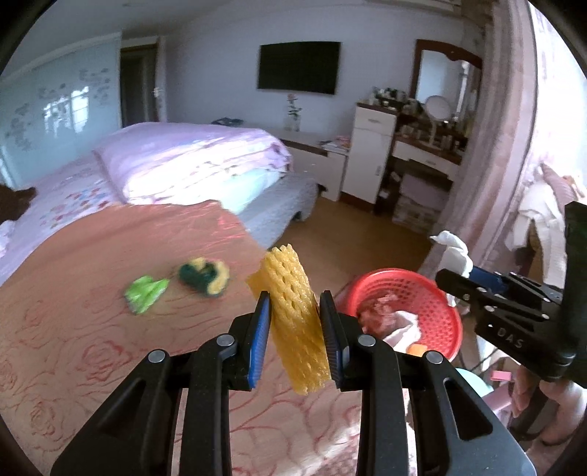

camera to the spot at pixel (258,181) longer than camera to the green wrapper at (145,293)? yep
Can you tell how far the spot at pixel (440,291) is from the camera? 0.346 m
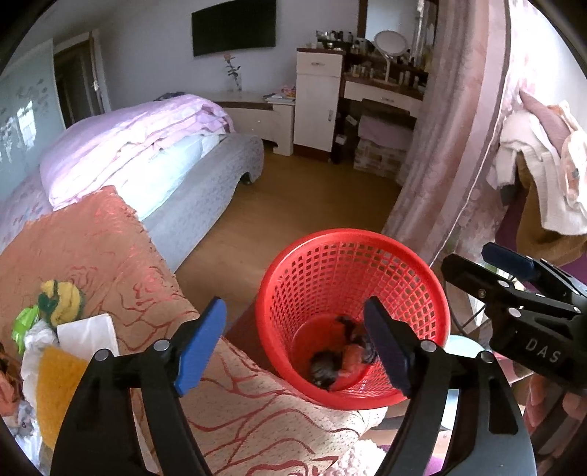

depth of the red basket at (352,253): 0.290 m
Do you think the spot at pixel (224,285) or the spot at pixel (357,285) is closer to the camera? the spot at pixel (357,285)
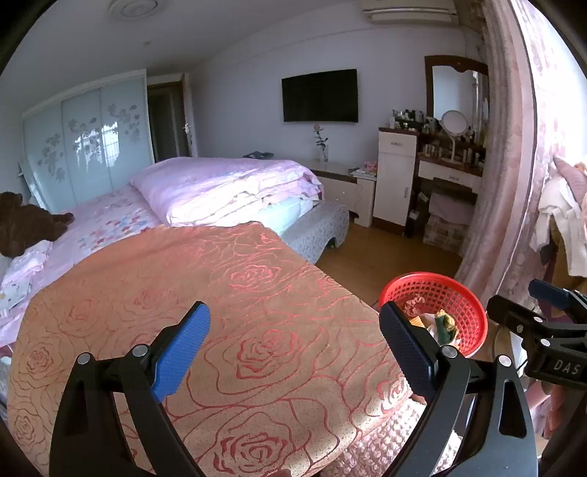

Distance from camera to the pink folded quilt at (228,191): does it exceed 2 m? nope
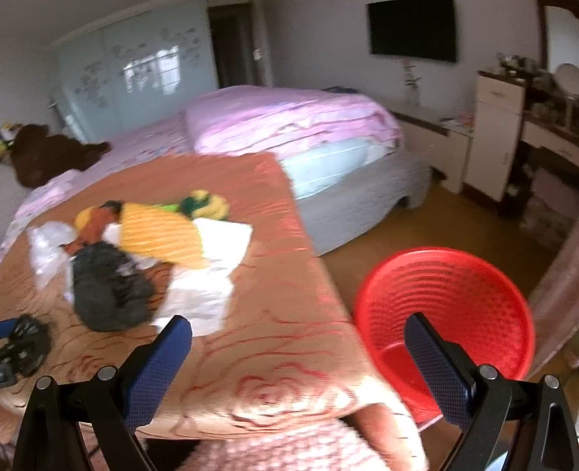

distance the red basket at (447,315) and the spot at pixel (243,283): 0.291 m
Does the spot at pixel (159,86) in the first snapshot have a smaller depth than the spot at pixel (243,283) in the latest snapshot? nope
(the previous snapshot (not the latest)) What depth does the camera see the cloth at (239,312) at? 0.273 m
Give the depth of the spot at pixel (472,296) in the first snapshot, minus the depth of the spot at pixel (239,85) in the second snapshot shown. -1.428 m
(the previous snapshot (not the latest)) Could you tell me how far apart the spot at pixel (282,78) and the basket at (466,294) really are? 2.672 m
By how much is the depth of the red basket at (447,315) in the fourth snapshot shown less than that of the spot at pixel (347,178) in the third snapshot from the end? 1.063 m
